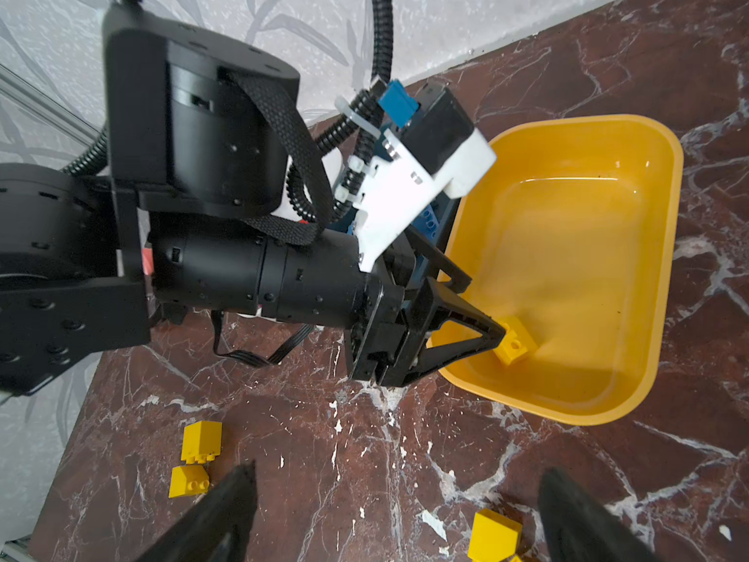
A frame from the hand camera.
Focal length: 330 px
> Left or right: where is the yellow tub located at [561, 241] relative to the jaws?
right
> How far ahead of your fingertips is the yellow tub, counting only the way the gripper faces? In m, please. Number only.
0.247
